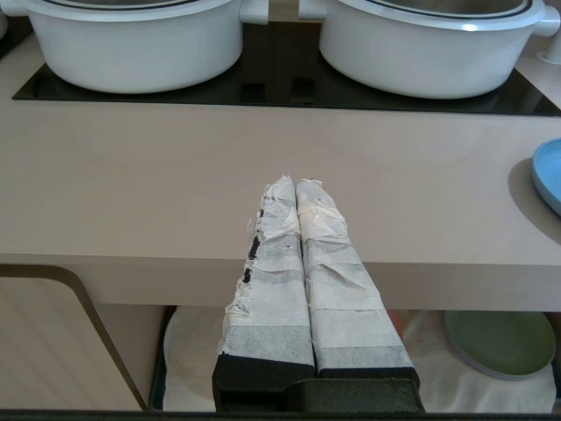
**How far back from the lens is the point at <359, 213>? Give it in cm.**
40.6 cm

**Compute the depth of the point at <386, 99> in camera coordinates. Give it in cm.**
58.7 cm

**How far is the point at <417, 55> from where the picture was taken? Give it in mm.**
536 mm

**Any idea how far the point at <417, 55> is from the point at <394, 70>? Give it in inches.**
1.4 in

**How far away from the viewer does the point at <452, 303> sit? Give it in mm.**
420 mm

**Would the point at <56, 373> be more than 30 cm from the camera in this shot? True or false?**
true

